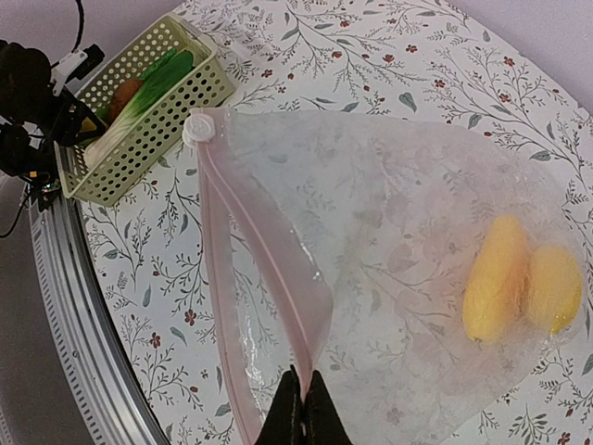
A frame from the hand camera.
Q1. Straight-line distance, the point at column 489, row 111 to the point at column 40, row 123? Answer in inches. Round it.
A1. 23in.

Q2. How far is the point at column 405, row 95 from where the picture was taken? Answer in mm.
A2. 361mm.

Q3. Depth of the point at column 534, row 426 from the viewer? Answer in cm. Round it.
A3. 21cm.

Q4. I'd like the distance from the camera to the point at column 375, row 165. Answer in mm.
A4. 344mm.

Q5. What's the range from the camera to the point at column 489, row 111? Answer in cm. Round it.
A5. 33cm.

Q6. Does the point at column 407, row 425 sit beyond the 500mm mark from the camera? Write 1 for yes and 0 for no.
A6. 0

